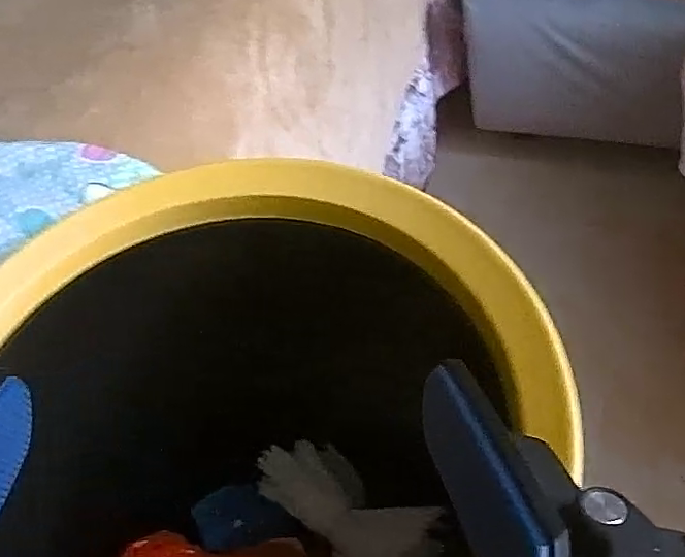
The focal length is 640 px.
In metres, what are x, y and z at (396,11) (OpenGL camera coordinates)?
(0.072, 0.306, -0.695)

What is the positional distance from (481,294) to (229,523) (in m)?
0.271

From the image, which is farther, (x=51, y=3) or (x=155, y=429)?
(x=51, y=3)

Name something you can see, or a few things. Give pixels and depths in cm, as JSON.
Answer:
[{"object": "beige cover", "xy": [168, 10], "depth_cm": 48.9}]

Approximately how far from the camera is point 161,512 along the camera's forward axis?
37.7cm

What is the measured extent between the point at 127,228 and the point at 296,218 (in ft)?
0.260

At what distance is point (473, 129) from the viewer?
0.971 metres

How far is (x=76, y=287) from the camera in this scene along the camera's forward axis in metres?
0.283

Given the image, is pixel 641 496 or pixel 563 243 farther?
pixel 563 243

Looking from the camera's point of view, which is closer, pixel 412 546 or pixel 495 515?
pixel 495 515

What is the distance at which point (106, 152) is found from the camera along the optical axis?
387 mm

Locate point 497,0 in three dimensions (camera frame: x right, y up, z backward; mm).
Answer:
(216, 353, -760)

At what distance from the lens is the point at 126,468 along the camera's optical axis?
342 millimetres

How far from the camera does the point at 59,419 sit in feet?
0.964

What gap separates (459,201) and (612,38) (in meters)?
0.313

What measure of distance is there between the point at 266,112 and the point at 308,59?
8.8cm

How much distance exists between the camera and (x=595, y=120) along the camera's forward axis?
0.819 m

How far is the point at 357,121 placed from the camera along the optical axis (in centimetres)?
61.4
